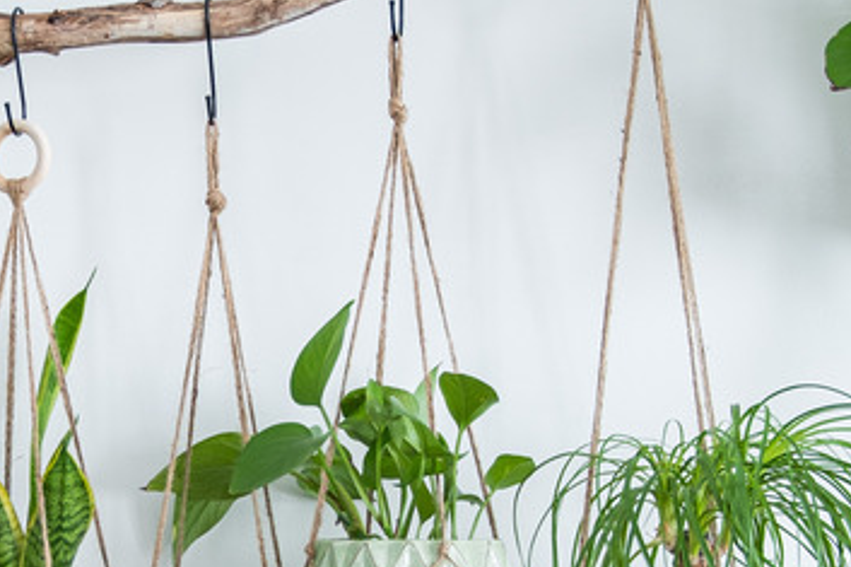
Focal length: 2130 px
### What's the range from the camera to the black s-hook at <18, 61>?
1.44 m.

### depth from camera for the surface at <30, 273>
1.49 m.

### I want to know how far the surface at <512, 338> is from the camera.
1.49 m.

### Would you say the surface at <476, 131> lies more than 3.3 m from where the camera is?
No.

### How far apart are the black s-hook at <18, 61> and the surface at <476, 131> in real space, point to point?
0.33 m.

